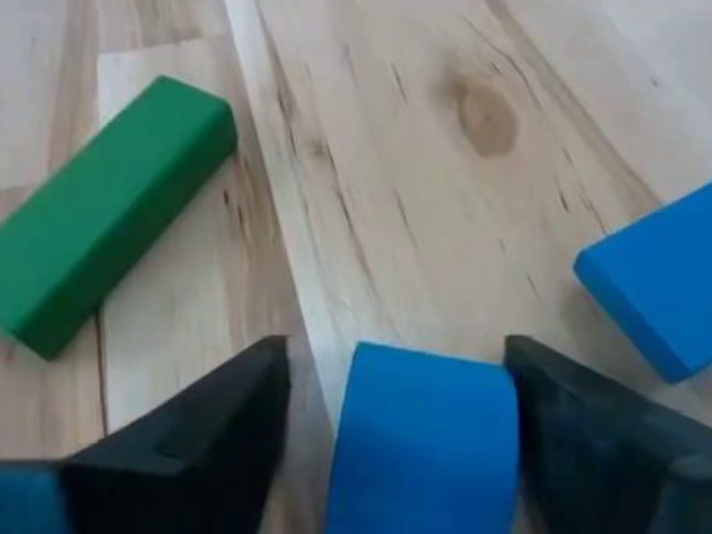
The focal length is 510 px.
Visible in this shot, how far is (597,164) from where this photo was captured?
124 mm

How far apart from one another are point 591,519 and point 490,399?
0.071 feet

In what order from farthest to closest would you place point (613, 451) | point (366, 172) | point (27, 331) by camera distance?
point (366, 172) > point (27, 331) > point (613, 451)

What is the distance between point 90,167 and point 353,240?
0.058m

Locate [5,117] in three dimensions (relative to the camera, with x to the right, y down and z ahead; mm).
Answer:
(-91, -39, 130)

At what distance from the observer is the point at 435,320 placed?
10.5 centimetres

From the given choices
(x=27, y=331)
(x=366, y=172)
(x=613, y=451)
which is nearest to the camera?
(x=613, y=451)

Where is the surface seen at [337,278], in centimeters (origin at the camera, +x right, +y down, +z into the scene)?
(-0.4, 0.2, 10.7)

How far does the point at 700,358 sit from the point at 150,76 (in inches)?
5.51

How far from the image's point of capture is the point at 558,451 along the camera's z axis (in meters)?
0.082

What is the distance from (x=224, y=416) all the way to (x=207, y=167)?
0.226ft

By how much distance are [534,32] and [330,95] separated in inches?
2.51

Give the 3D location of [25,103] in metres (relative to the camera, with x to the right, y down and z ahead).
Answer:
(-0.087, -0.043, 0.133)

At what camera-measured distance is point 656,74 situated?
140mm

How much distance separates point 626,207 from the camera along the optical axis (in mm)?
118

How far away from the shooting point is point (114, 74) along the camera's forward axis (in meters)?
0.137

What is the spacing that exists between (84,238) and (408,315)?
0.216 feet

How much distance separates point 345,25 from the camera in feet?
0.481

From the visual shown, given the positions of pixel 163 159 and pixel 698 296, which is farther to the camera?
pixel 163 159

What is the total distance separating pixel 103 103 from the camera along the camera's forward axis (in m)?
0.132

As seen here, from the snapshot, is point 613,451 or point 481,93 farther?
point 481,93

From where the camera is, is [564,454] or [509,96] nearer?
[564,454]

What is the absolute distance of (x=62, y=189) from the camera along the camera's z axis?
105mm
